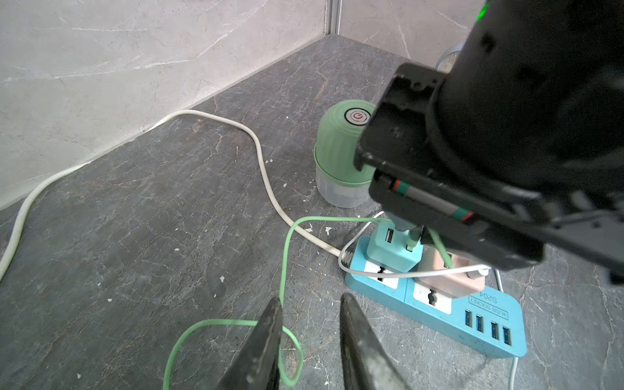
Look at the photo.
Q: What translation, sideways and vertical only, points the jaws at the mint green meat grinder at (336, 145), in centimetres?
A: right: 2.6 / up: 2.2
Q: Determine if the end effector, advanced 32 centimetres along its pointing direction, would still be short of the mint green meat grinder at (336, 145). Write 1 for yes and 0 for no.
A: 0
